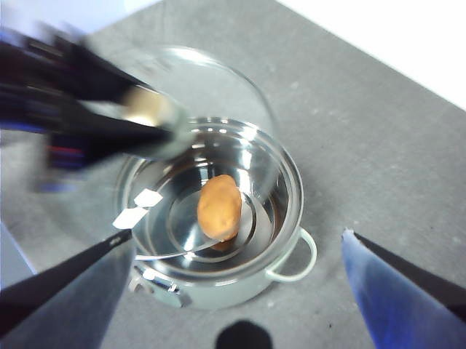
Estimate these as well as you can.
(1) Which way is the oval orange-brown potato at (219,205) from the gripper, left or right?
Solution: left
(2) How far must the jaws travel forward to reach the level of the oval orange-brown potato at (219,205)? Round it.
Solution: 0.27 m
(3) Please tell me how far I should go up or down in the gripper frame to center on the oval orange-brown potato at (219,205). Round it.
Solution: down: 0.12 m
